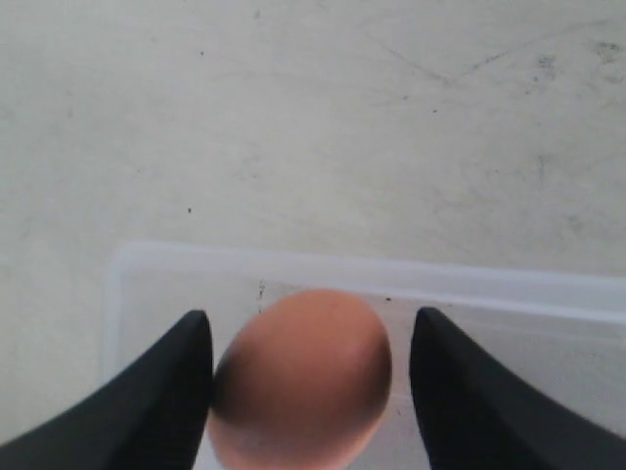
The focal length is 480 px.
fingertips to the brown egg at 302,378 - 0.016 m
